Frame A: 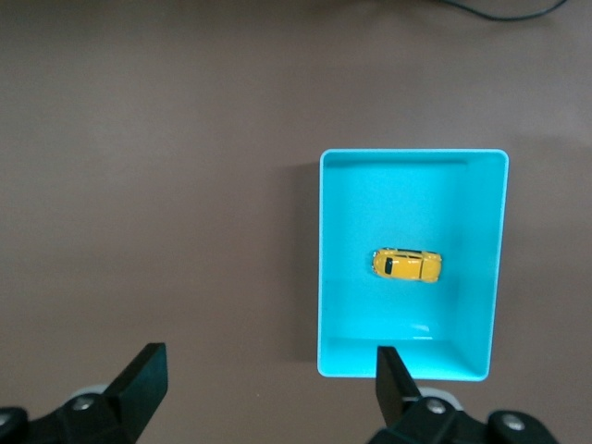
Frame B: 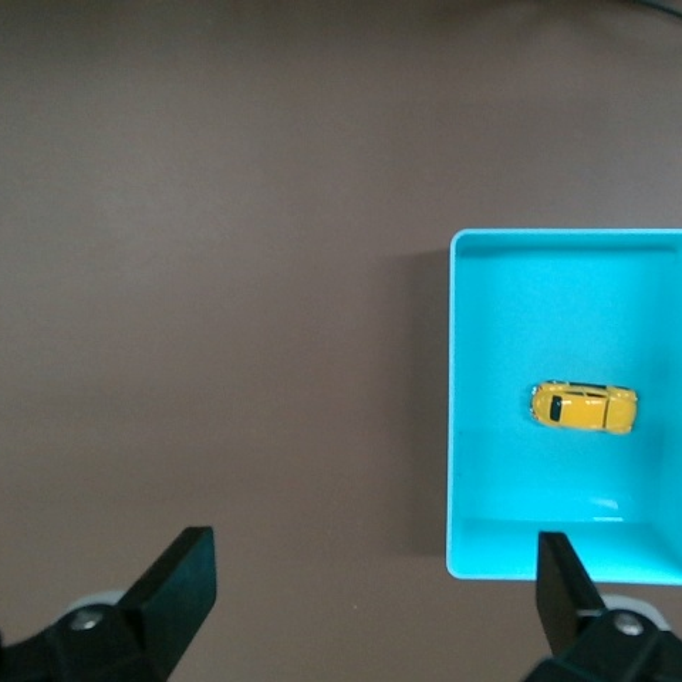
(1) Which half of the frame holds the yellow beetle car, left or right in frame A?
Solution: Right.
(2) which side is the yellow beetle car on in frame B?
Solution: Right.
